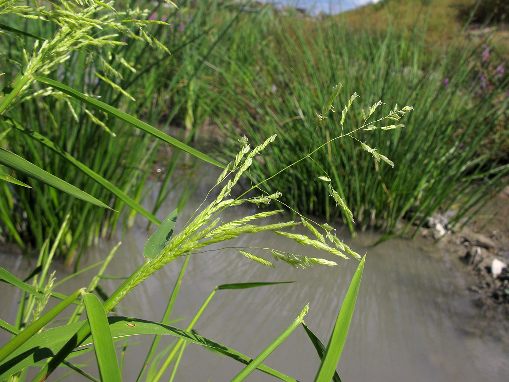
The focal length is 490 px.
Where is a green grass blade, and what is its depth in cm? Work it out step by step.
Pixel: (126, 118)
Edges: (33, 76), (223, 166)
Span in pixels = sqrt((223 - 33)^2 + (166 - 76)^2) = 210 px
True span ≈ 11.5 cm
Depth = focal length * true span / span in pixels = 490 * 11.5 / 210 = 26.8 cm
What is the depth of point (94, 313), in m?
0.225
